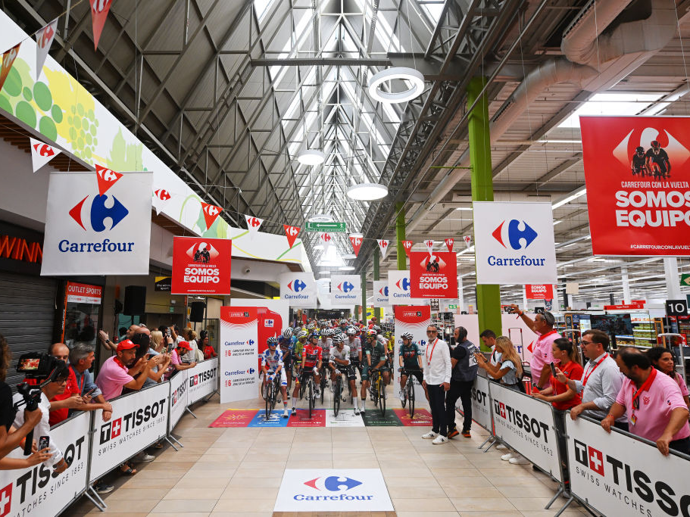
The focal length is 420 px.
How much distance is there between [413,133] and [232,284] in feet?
37.5

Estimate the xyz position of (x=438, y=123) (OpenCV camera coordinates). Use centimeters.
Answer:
(240, -349, 1091)

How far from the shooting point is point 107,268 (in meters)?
4.33

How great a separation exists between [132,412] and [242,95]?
11.0 m

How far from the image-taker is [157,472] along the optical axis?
16.8 ft

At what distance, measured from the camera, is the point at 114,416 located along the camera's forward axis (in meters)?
4.51

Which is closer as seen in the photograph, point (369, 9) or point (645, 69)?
point (645, 69)

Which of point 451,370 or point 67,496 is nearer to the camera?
point 67,496

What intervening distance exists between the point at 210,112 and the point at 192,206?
2588mm

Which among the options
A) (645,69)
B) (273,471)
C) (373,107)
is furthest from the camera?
(373,107)

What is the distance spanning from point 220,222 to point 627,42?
10.8 meters

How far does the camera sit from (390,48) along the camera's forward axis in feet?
37.1

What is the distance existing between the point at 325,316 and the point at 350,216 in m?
12.5

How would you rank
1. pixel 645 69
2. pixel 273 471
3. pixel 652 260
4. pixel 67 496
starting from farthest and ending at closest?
pixel 652 260 → pixel 645 69 → pixel 273 471 → pixel 67 496

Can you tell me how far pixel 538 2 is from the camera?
278 inches

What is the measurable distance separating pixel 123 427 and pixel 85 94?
14.6 ft

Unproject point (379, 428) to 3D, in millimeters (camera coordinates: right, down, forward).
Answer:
(594, 2996, 7388)

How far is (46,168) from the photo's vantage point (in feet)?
19.9

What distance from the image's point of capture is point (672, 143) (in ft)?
12.5

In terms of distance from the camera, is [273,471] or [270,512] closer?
[270,512]

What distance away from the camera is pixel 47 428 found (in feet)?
9.97

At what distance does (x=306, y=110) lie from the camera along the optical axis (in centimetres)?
1662

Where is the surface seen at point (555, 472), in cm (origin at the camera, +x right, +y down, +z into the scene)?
(217, 221, 441)
